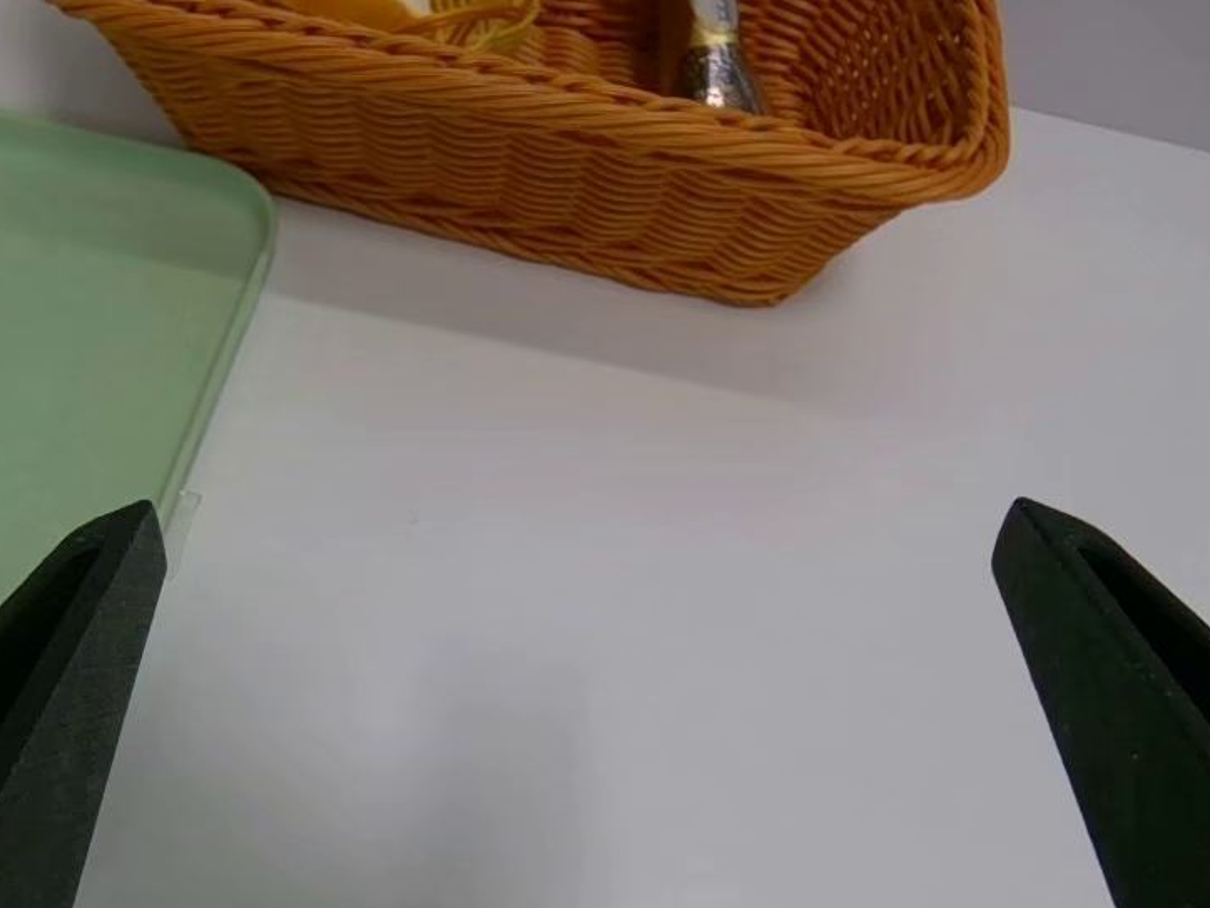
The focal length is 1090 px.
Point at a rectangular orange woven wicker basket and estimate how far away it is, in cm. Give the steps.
Pixel: (513, 154)
Edge pixels: (184, 138), (1006, 138)
Apparent span = 1006 - 184 = 822 px
Actual span: about 25.9 cm
Depth = focal length * actual span / apparent span = 1090 * 25.9 / 822 = 34.3 cm
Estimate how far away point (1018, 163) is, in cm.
45.8
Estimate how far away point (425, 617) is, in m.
0.306
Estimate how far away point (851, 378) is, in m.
0.378
